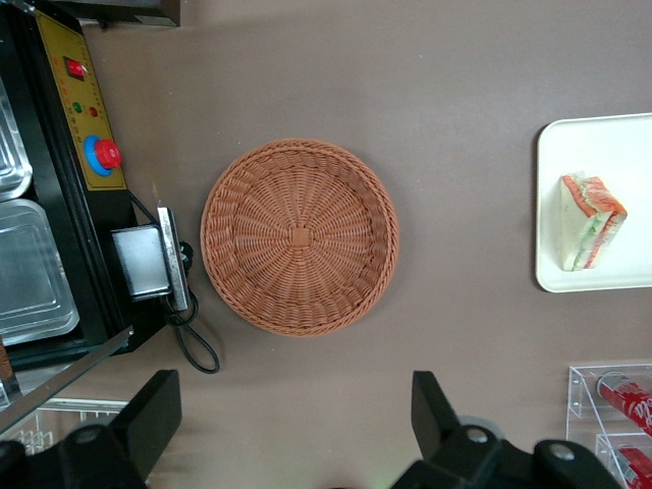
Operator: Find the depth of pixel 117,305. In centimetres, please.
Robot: 54.1
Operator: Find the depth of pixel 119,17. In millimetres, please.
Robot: 563
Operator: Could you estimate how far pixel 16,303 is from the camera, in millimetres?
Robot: 569
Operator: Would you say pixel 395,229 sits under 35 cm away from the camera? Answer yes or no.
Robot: no
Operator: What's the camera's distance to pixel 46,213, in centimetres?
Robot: 50.8
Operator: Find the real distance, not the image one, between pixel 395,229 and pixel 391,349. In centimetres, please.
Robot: 21.7
